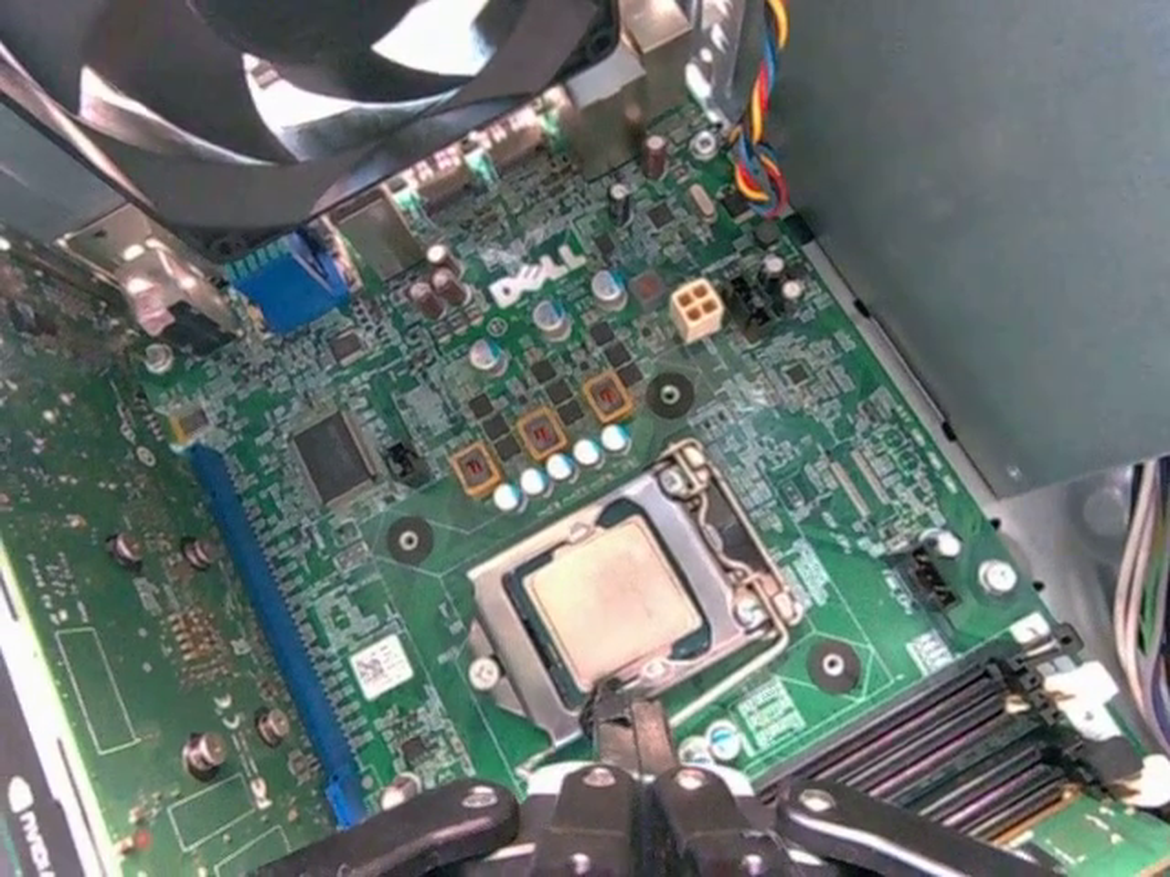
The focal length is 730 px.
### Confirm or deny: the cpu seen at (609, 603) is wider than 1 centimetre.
Yes

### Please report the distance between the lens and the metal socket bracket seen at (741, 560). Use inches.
About 7 inches.

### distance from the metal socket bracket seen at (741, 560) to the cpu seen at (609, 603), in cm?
My estimate is 3 centimetres.

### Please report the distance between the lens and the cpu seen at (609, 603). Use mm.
Its depth is about 171 millimetres.

